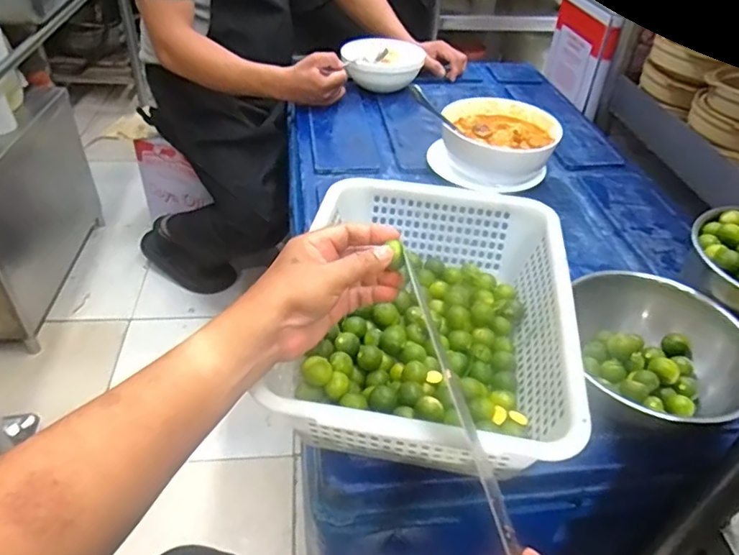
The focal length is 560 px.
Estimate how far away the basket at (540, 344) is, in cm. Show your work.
Edges: (251, 391), (586, 391)
True size ~ 33.8 cm
Size in the image = 586 - 251 = 335 px
Depth = focal length * true size / size in the image = 560 * 33.8 / 335 = 56.5 cm
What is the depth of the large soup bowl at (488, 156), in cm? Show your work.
Edges: (441, 135), (563, 135)
True size ~ 20.0 cm
Size in the image = 563 - 441 = 122 px
Depth = focal length * true size / size in the image = 560 * 20.0 / 122 = 91.8 cm
